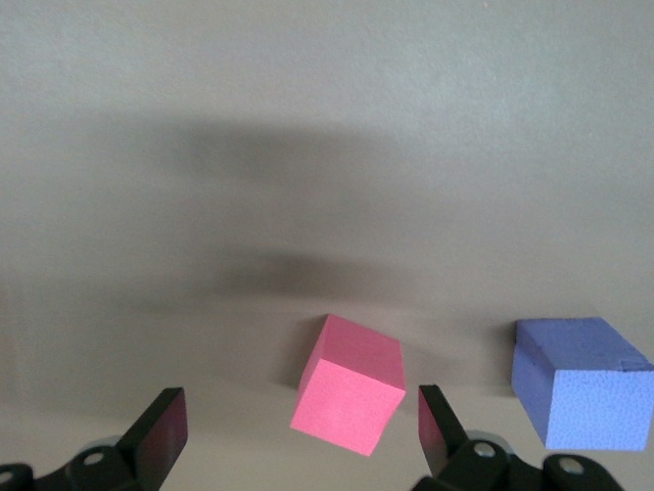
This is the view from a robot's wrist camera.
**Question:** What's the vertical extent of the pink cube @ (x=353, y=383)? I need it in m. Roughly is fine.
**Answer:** 0.05 m.

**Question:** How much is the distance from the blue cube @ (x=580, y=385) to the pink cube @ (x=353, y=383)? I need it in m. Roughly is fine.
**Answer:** 0.13 m.

